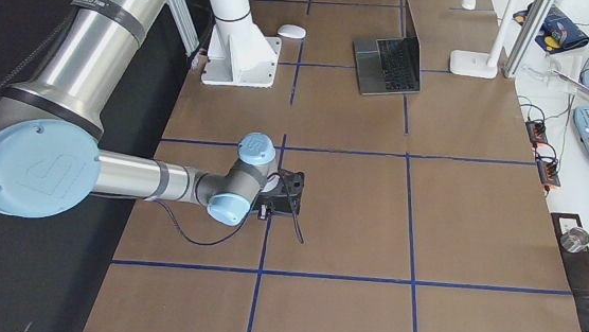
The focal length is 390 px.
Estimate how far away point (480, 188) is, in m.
1.168
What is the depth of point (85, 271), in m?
1.097
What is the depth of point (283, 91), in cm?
139.8
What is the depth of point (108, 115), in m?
1.121
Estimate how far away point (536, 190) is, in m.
1.167
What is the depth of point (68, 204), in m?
0.473
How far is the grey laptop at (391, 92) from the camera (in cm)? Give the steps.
Opposite edges: (362, 94), (420, 91)
True size ~ 20.5 cm
Apparent size = sqrt((420 - 362)**2 + (94 - 91)**2) = 58 px
Depth = focal length * true size / apparent size = 390 * 20.5 / 58 = 137.8 cm
